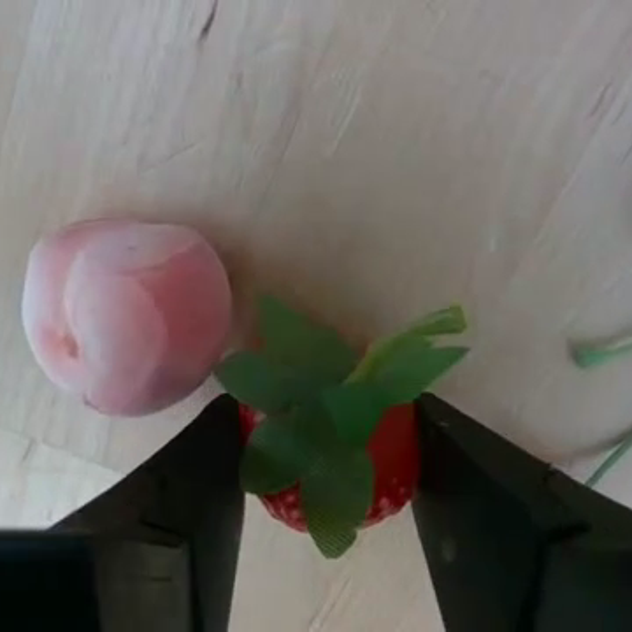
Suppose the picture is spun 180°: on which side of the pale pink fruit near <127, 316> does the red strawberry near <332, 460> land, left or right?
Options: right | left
left
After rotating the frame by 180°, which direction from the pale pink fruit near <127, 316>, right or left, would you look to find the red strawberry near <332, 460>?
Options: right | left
left
